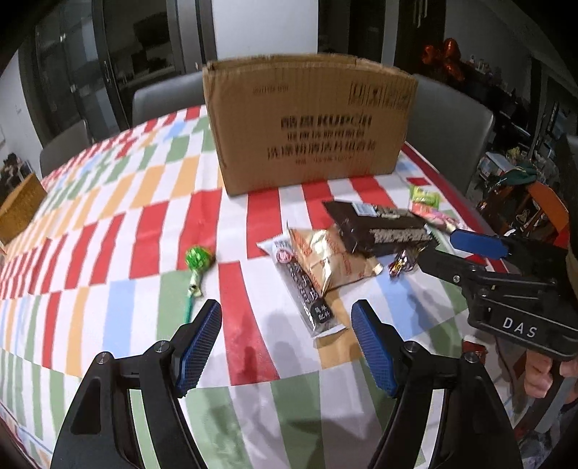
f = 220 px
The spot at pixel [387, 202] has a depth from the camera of 0.25 m.
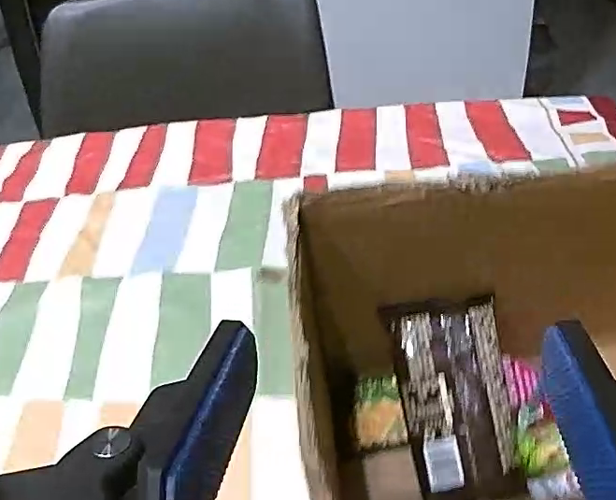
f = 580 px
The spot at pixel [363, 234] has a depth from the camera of 0.26 m.
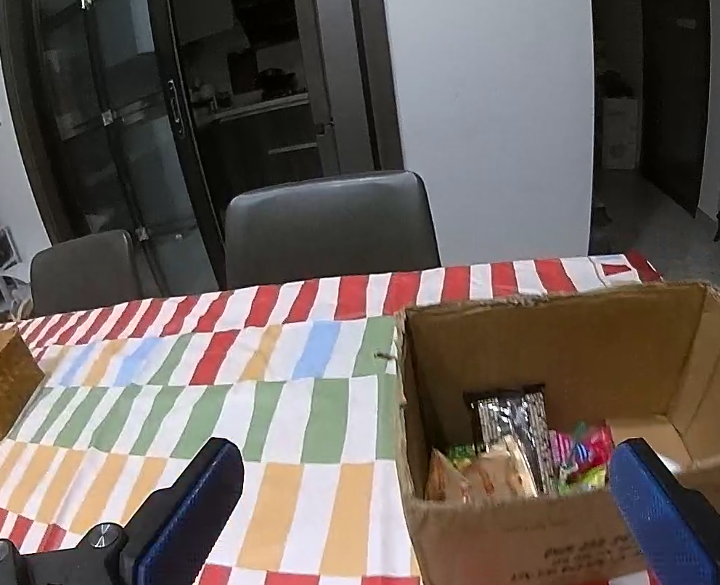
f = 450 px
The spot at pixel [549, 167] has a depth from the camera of 1.25 m.
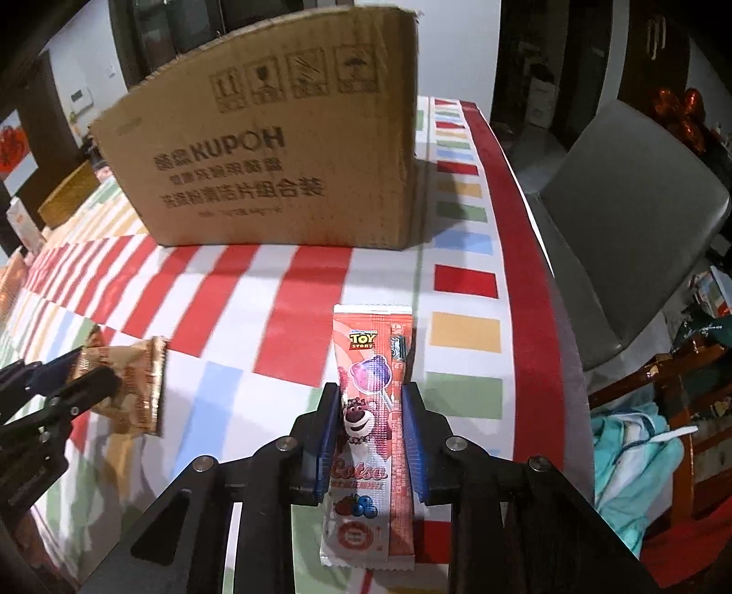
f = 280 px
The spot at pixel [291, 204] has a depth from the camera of 0.16 m.
